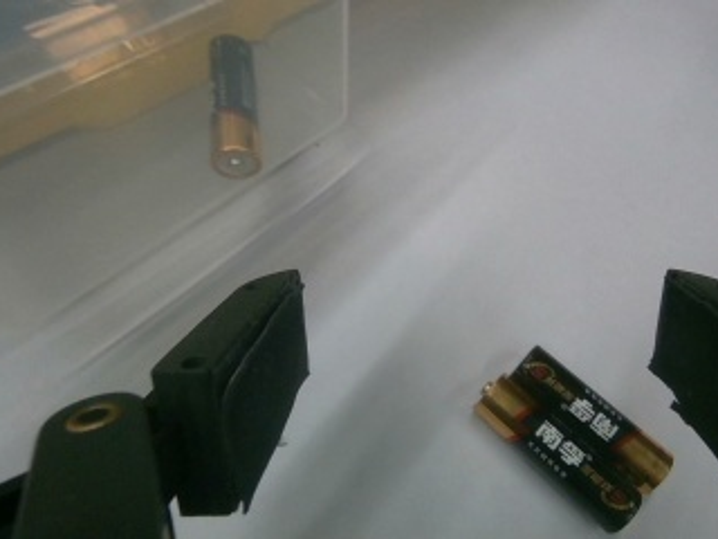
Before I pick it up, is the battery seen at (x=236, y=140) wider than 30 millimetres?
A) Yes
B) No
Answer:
B) No
